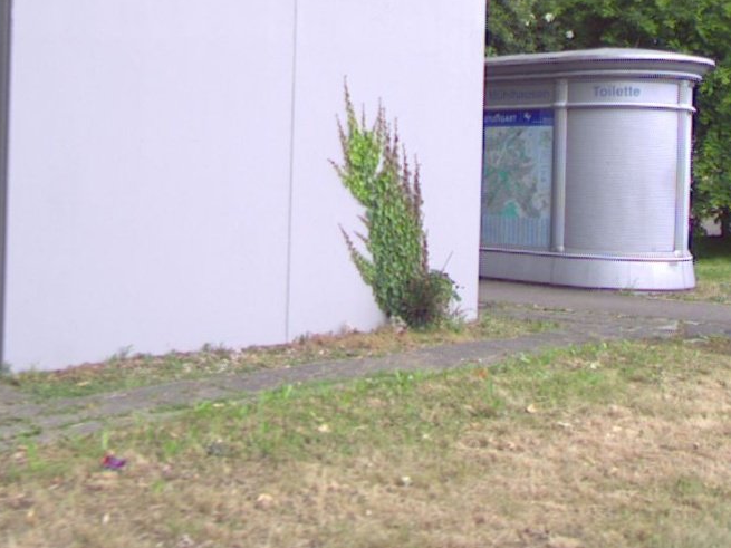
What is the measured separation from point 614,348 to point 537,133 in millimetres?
6190

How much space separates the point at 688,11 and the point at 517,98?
6.86 meters

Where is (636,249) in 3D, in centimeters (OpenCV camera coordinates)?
(329, -31, 1404)

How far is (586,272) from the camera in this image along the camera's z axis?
14.1 m

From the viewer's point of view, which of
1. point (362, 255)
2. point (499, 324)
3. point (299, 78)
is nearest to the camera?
point (299, 78)

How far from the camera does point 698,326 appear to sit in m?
10.5

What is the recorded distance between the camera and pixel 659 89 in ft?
45.9

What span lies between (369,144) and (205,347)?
8.02 ft

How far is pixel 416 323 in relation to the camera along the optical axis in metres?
10.1

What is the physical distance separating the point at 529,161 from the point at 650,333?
4.92 m

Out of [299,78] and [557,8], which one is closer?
[299,78]

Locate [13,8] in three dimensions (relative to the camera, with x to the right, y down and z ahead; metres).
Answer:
(-2.32, -1.69, 7.03)

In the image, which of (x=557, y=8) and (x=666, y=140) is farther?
(x=557, y=8)

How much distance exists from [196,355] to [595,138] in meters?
7.54

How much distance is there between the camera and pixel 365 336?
30.9 feet

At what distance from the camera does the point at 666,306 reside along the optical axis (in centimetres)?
1216

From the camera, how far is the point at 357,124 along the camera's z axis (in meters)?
9.60

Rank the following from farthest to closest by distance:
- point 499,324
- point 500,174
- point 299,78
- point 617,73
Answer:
point 500,174 → point 617,73 → point 499,324 → point 299,78

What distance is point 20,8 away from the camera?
7.05m

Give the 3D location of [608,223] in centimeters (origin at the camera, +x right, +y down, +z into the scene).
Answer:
(297, -61, 1408)

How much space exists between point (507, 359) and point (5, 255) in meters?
3.66

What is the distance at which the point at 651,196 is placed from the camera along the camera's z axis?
46.0ft

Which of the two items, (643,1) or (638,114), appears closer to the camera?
(638,114)
